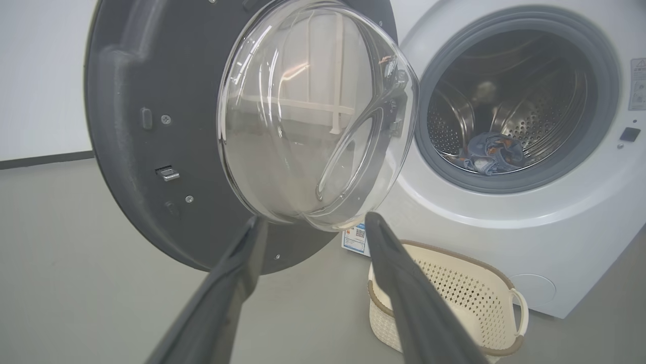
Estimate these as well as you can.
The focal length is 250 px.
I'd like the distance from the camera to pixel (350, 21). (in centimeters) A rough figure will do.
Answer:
26 centimeters.
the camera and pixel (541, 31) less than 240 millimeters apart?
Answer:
No.
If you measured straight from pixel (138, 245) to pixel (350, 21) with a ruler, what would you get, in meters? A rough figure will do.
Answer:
0.82 meters.
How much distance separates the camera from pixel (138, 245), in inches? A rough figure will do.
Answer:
28 inches.
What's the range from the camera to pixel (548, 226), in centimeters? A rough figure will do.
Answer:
46 centimeters.
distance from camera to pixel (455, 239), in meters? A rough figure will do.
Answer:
0.55 meters.
